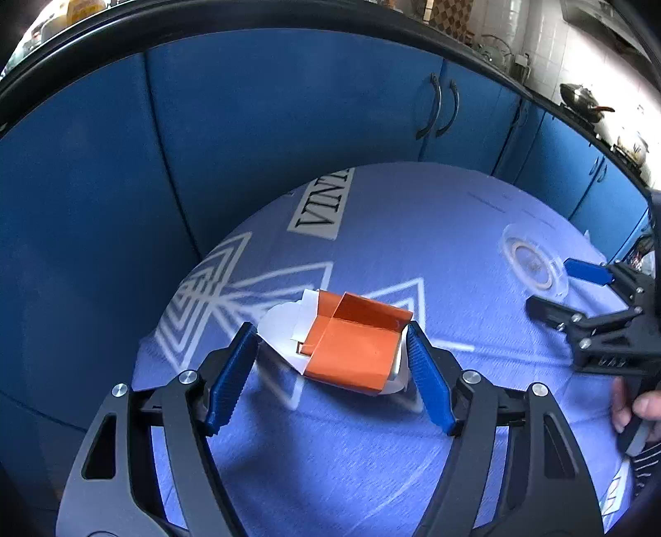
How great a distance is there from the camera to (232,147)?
0.563 feet

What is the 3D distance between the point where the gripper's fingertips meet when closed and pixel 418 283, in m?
0.067

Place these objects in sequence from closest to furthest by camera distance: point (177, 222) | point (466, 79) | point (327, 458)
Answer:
point (327, 458) → point (177, 222) → point (466, 79)

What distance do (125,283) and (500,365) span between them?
0.928 feet

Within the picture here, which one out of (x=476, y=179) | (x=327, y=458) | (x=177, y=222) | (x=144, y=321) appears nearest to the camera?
(x=327, y=458)

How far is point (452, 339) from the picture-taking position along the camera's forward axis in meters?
0.132

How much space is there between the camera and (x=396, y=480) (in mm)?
82

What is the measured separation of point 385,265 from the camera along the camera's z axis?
163 mm

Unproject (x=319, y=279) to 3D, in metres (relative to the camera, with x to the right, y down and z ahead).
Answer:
(-0.006, 0.008, 0.150)

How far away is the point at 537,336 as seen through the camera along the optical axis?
0.442ft

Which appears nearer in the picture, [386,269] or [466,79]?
[386,269]

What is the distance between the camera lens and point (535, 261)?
18.6 centimetres

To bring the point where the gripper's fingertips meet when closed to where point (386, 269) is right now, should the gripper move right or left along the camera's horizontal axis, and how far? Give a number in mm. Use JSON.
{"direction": "right", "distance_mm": 36}

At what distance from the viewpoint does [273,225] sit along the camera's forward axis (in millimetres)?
175

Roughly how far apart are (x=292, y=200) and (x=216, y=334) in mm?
118

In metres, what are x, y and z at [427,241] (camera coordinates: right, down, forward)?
(0.074, -0.018, 0.182)

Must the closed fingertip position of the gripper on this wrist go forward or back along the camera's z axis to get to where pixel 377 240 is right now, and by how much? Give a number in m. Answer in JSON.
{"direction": "forward", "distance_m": 0.046}

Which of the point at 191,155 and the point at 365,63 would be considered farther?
the point at 365,63

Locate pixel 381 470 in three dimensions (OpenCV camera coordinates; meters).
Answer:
(0.024, 0.093, 0.086)

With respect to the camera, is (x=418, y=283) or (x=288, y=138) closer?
(x=418, y=283)

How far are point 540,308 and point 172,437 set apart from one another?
0.705 ft

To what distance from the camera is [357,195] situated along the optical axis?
0.687ft

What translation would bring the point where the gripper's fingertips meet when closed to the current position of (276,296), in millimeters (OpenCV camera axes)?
(-29, -18, 9)

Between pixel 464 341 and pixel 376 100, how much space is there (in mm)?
248

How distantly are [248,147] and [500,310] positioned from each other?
22.5cm

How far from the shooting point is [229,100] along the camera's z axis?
14.3cm

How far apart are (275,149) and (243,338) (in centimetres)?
16.5
